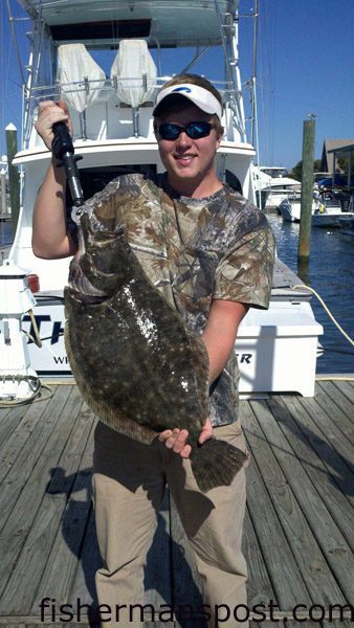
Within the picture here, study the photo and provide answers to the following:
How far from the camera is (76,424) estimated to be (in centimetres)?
519

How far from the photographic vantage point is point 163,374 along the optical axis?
2023 millimetres

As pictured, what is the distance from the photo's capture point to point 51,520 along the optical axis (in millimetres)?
3650

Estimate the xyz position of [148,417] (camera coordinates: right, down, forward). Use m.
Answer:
(-0.10, 0.35, 2.02)

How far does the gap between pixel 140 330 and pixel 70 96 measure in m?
6.48

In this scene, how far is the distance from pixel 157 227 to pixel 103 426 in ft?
2.59

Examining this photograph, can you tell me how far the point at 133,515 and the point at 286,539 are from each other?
1474mm

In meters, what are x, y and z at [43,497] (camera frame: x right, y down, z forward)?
(-0.88, 1.21, 3.93)

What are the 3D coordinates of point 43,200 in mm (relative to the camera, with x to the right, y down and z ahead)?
(-510, -434, 2283)

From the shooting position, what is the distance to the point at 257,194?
31.8 ft

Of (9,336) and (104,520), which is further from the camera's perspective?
(9,336)

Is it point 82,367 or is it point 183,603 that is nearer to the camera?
point 82,367

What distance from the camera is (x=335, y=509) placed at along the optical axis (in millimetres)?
3764

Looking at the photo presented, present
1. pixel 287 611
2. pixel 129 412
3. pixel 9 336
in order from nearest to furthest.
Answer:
pixel 129 412
pixel 287 611
pixel 9 336

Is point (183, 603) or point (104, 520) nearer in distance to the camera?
point (104, 520)

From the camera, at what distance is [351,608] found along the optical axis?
289 centimetres

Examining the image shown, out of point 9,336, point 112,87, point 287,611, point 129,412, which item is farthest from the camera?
point 112,87

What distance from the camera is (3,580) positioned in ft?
10.1

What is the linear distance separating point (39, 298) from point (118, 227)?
15.3 feet

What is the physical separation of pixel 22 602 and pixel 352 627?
62.3 inches

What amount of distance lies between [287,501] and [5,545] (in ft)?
5.75

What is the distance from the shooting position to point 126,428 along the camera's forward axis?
2053 mm

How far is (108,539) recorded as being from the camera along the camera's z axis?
2.30 meters
